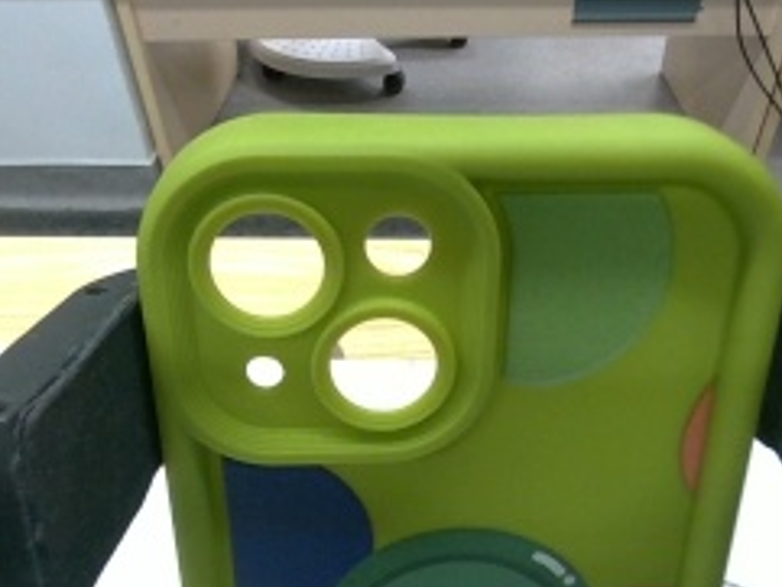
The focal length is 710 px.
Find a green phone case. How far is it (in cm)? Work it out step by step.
Position in the image: (465, 403)
Edges: (154, 379), (764, 379)
Size in the image = 764 - 154 = 610 px
Real size ~ 7.2 cm
Distance = focal length * real size / size in the image = 710 * 7.2 / 610 = 8.4 cm
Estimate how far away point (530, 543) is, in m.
0.091
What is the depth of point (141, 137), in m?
1.410
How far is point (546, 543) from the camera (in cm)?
9.1
